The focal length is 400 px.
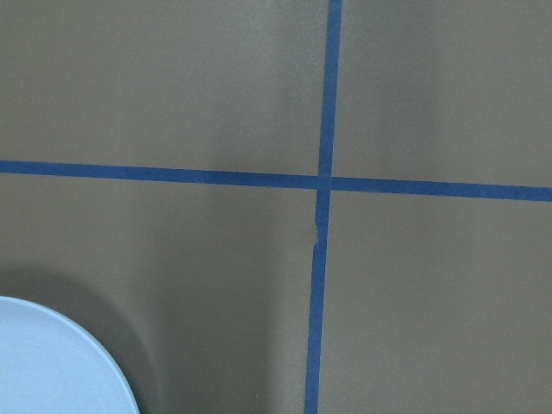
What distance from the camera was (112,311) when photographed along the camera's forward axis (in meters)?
0.30

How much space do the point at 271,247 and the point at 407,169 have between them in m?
0.12

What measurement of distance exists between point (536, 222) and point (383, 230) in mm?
108

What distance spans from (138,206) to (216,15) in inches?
6.20

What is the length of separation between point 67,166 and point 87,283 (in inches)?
3.59

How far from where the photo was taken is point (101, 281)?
306 mm

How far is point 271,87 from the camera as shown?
0.982 feet

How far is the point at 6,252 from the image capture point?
0.31 m

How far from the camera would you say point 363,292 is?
293 mm

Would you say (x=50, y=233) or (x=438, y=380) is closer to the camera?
(x=438, y=380)

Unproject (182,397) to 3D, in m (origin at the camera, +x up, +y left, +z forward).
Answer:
(-0.144, 0.071, 0.300)

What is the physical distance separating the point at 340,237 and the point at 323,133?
0.08 meters

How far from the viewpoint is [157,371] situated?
0.30 metres

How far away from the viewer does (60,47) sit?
31.0cm

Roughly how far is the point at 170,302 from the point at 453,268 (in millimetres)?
211

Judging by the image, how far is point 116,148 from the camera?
1.005ft

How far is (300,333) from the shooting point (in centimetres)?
29.5

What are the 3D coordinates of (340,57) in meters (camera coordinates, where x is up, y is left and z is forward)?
(0.110, -0.047, 0.297)

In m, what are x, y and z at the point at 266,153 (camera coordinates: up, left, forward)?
(0.039, 0.008, 0.299)
